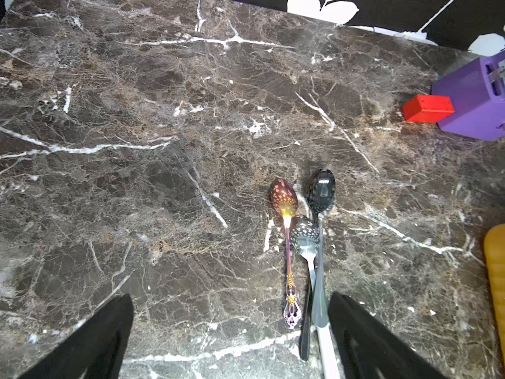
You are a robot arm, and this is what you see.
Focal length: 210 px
1. If the goal is alignment with the coppery spoon near (288, 256), is the correct sideways move for the gripper right or left?
right
2. In this gripper-camera shot, is the large spoon near (320, 295) positioned more than 50 cm from the fingertips, measured point to point?
no
3. State whether the black-handled spoon near (306, 234) appears to the right or left of the fingertips in the image.
right
